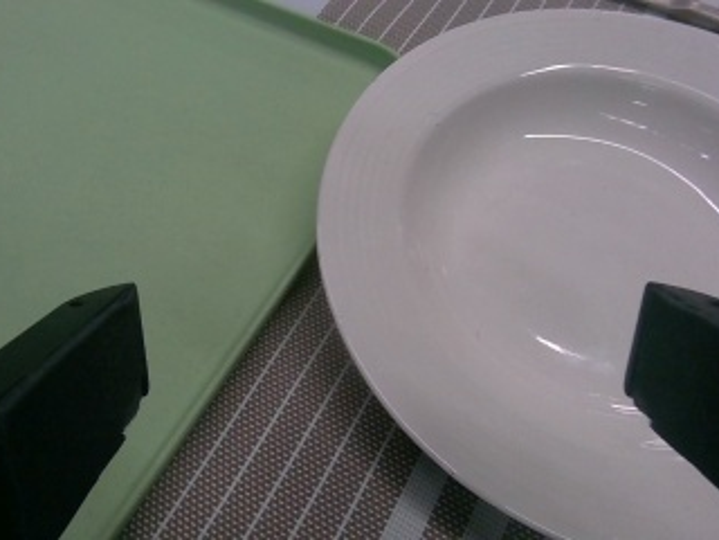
Operator: Any tray in view? (Y/N)
Robot: Y
Operator: Find a plate and give the pixel.
Robot: (583,226)
Operator: distance from camera to the point at (75,241)? I need it in cm. A rough figure will do. Leave out the unit.
Robot: 20
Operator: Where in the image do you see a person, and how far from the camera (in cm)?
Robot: Not in this picture
